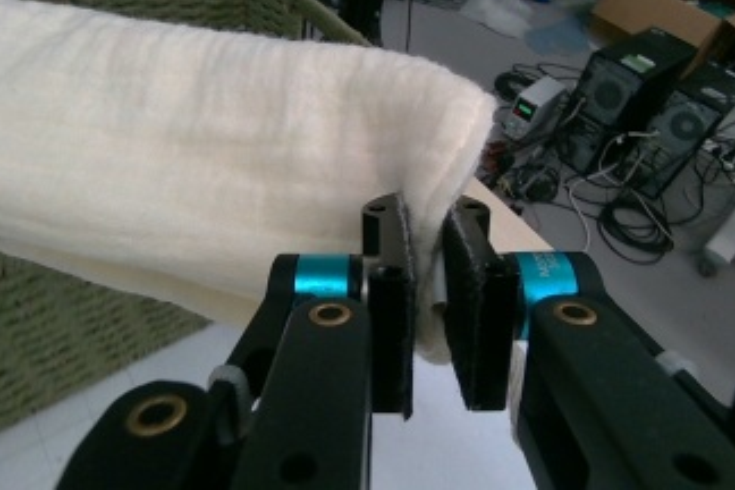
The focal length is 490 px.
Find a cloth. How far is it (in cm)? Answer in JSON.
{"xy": [148, 153], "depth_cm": 14.0}
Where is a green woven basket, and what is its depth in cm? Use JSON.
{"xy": [7, 332], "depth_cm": 20.8}
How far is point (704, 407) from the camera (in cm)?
6.2
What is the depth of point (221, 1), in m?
0.436
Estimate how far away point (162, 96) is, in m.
0.149
